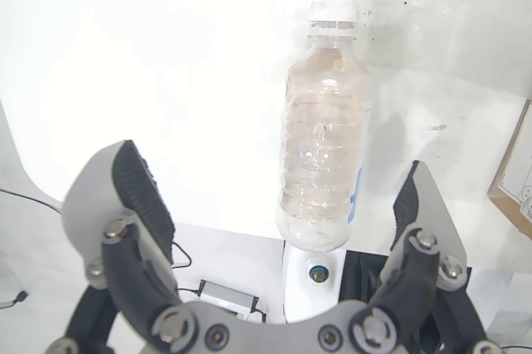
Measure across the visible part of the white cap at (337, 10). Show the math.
Actual size ≈ 2.8 cm
Opposite edges: (310, 9), (356, 11)
Size in pixels = sqrt((356 - 310)^2 + (11 - 9)^2) = 46 px
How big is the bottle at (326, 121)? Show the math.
Actual size ≈ 17.7 cm
Opposite edges: (315, 250), (337, 0)
Size in pixels = sqrt((337 - 315)^2 + (250 - 0)^2) = 251 px
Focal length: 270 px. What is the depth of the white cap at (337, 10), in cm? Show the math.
Depth = focal length * actual size / size in pixels = 270 * 2.8 / 46 = 16.4 cm
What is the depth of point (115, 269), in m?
0.07
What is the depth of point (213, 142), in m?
0.26
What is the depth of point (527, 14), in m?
0.17
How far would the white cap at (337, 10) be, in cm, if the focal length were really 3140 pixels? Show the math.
Depth = focal length * actual size / size in pixels = 3140 * 2.8 / 46 = 191.1 cm
